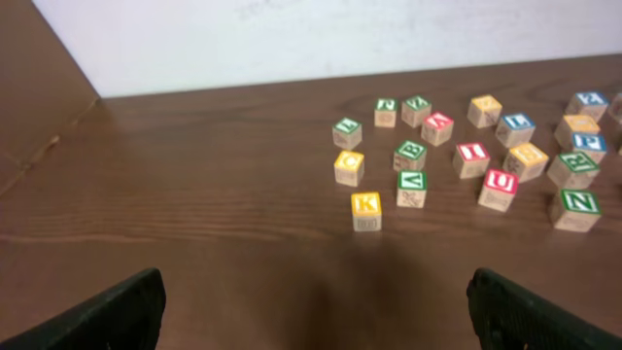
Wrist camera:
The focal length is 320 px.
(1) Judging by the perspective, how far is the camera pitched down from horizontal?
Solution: Approx. 45°.
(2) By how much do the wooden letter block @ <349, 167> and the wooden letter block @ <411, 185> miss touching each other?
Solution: Approx. 0.047 m.
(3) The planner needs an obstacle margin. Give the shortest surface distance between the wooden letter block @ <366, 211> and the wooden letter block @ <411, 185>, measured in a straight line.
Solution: Approx. 0.023 m.
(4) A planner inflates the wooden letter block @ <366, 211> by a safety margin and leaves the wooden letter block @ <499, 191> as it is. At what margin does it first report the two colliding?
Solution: Approx. 0.111 m.
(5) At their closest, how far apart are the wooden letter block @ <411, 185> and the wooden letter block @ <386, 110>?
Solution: Approx. 0.120 m.
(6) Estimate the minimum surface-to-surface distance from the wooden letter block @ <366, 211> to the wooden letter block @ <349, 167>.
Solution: Approx. 0.037 m.
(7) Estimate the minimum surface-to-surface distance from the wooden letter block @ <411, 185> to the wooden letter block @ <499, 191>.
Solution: Approx. 0.058 m.
